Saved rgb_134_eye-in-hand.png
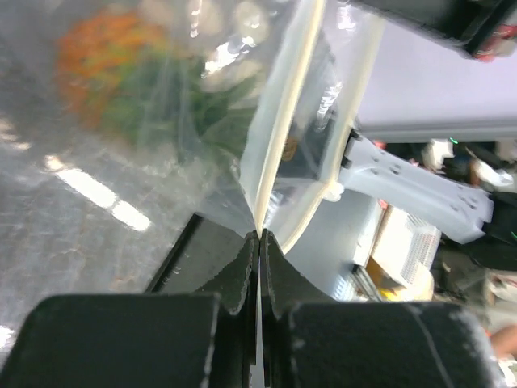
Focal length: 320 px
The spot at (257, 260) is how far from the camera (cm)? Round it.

11 centimetres.

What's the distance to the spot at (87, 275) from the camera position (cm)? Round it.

It's about 33 centimetres away.

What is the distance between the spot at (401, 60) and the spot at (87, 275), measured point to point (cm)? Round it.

Roughly 65 centimetres in a straight line.

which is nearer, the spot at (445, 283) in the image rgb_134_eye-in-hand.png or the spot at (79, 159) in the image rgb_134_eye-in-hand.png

Should be the spot at (79, 159) in the image rgb_134_eye-in-hand.png.

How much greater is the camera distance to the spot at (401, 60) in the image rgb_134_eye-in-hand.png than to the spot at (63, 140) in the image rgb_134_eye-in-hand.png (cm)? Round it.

About 32 centimetres further away.

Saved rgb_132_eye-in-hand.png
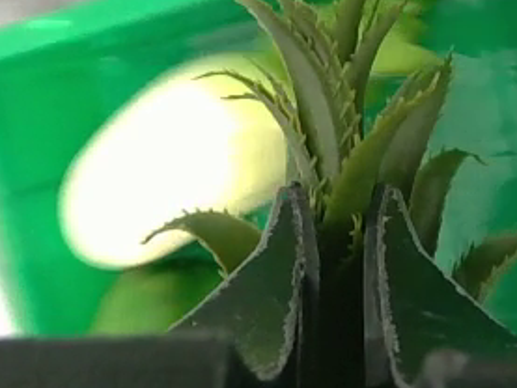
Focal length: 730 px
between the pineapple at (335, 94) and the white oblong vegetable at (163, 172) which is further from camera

The white oblong vegetable is the more distant one.

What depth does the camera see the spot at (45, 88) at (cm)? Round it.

About 31 centimetres.

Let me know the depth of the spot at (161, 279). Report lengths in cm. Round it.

I'd estimate 28 centimetres.

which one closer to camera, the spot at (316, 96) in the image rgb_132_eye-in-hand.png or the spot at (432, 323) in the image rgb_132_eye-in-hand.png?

The spot at (432, 323) in the image rgb_132_eye-in-hand.png is closest.

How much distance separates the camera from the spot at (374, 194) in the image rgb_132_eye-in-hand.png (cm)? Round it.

The depth is 14 centimetres.

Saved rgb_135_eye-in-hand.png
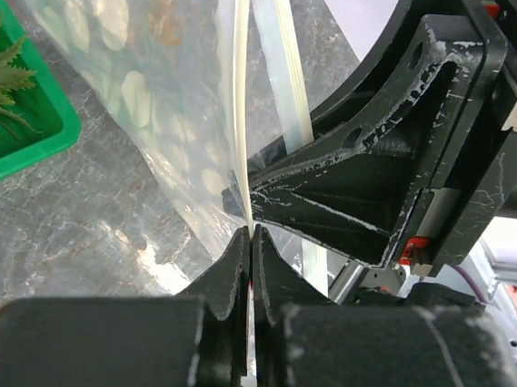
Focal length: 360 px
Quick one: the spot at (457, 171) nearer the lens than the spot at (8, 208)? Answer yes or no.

Yes.

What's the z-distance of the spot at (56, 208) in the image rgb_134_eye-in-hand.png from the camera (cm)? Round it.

Depth: 30 centimetres.

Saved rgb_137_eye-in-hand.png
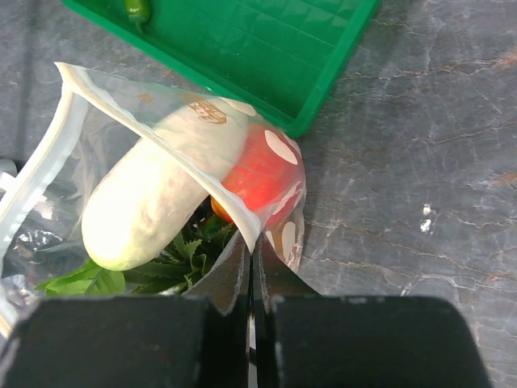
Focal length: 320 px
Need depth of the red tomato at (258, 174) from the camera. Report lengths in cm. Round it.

It's roughly 15 centimetres from the lens.

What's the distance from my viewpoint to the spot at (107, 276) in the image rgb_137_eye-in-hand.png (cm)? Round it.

The spot at (107, 276) in the image rgb_137_eye-in-hand.png sits about 18 centimetres away.

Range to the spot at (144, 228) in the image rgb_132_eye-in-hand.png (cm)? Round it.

Somewhere near 27 centimetres.

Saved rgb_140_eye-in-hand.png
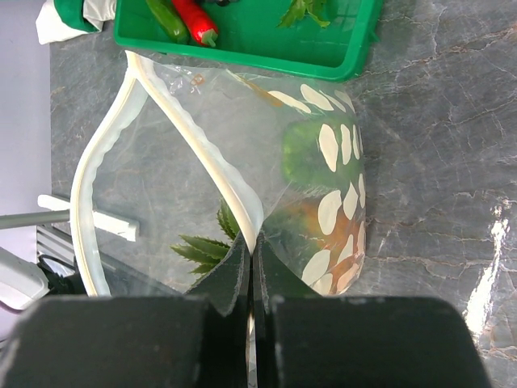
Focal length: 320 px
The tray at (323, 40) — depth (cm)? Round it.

Roughly 34 centimetres.

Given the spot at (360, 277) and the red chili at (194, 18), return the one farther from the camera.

The red chili at (194, 18), it's more distant.

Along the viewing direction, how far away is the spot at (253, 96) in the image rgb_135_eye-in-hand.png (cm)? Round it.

Looks like 41 centimetres.

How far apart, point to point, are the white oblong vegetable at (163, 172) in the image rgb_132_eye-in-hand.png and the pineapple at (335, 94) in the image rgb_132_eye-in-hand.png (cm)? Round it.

roughly 11 centimetres

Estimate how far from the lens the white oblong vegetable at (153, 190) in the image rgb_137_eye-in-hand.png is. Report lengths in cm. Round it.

It's roughly 17 centimetres from the lens.

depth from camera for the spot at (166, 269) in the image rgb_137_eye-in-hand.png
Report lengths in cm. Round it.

It's about 20 centimetres away.

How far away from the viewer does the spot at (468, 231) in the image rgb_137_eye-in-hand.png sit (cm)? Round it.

28 centimetres from the camera.

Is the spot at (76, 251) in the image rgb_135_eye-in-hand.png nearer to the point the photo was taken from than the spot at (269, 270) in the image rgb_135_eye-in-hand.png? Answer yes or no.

No.

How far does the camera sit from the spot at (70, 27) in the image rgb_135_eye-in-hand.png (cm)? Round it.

About 31 centimetres from the camera.

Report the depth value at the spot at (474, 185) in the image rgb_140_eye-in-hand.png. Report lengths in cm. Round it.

28 centimetres from the camera.

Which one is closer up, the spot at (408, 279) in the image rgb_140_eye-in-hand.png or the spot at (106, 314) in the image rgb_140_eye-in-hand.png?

The spot at (106, 314) in the image rgb_140_eye-in-hand.png is nearer.

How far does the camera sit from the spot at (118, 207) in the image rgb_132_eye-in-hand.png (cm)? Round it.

The camera is 27 centimetres from the spot at (118, 207) in the image rgb_132_eye-in-hand.png.

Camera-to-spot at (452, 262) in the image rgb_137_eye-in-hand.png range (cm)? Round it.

Somewhere near 29 centimetres.

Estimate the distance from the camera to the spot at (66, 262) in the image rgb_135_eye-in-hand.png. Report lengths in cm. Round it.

I'd estimate 30 centimetres.

